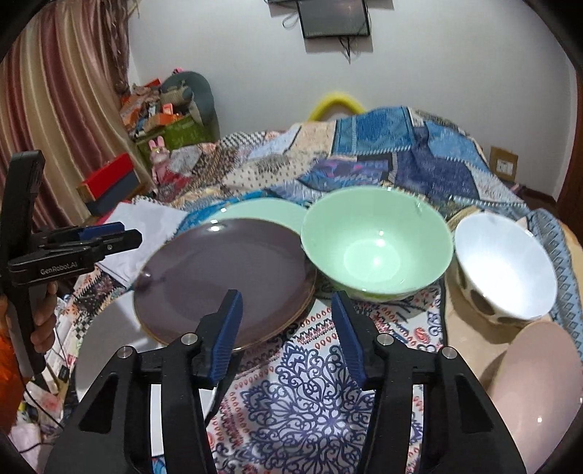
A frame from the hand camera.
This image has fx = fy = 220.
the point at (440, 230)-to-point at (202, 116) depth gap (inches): 46.1
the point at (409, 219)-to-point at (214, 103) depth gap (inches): 44.9
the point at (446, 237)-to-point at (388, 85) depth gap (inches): 34.3
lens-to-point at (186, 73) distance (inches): 47.7
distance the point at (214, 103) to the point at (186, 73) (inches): 14.5
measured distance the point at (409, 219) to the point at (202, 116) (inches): 63.1
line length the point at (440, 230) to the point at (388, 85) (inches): 54.3
